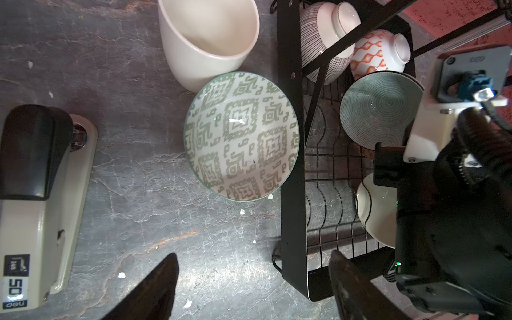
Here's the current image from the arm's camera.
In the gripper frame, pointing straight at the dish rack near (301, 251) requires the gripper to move down.
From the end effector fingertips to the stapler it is 0.164 m.
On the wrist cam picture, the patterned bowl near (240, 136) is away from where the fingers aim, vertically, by 0.011 m up.
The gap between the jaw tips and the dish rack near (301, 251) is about 0.131 m.
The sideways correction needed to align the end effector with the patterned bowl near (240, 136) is 0.013 m to the left.
